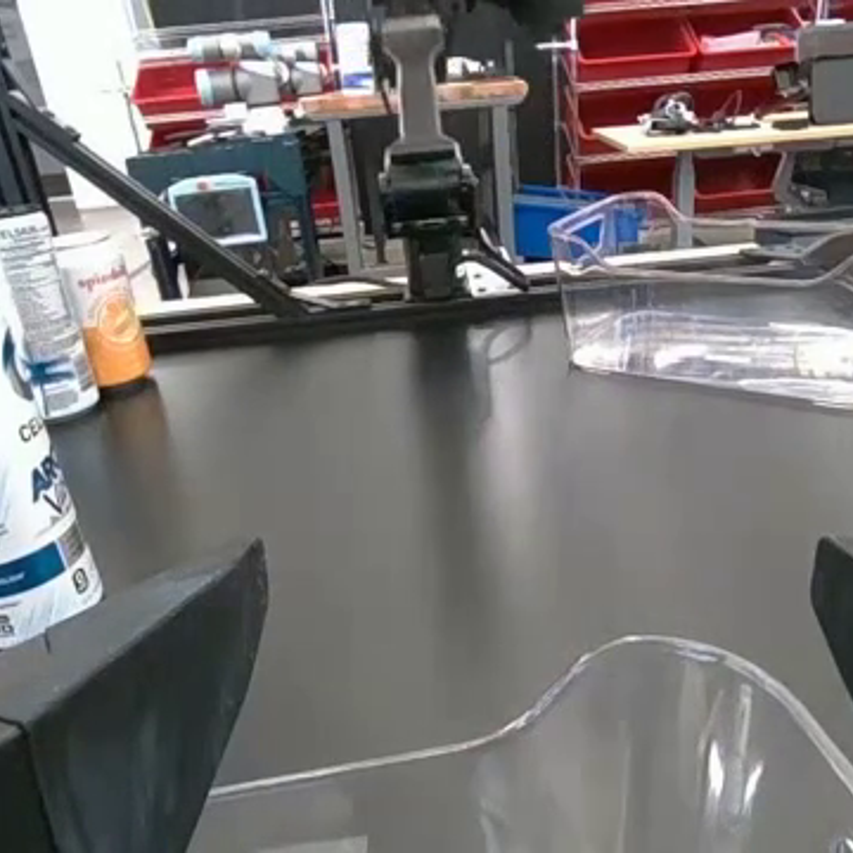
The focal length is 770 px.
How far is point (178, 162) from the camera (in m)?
2.577
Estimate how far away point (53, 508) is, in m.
0.348
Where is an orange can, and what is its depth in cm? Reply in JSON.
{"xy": [95, 276], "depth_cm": 61.3}
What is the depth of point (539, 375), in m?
0.617
